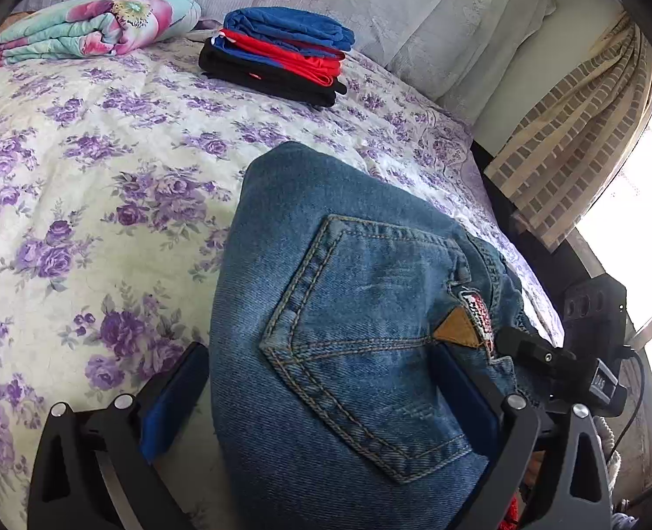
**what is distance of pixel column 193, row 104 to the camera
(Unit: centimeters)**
About 23.6 cm.

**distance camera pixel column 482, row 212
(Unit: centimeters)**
About 65.3 cm.

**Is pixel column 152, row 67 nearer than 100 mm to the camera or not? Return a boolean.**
False

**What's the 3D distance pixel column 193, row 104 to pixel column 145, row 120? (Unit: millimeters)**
About 78 mm.

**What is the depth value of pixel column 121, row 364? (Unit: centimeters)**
About 7.7 cm.

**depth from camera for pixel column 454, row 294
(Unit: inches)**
About 5.2 in.

